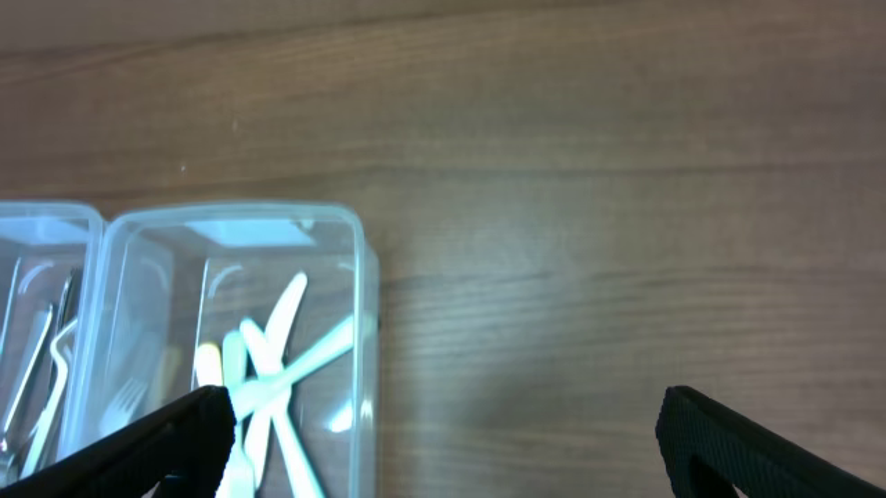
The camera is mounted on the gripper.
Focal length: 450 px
**Along the gripper's forward direction, how far do the fingertips have left to the white knife near (281, 318)? Roughly is fine.**
24 centimetres.

**Are my finger tips less than 60 centimetres off from the metal fork near (118, 414)?**
Yes.

**Would lining up on the white knife near (281, 318) mean heading right?**
No.

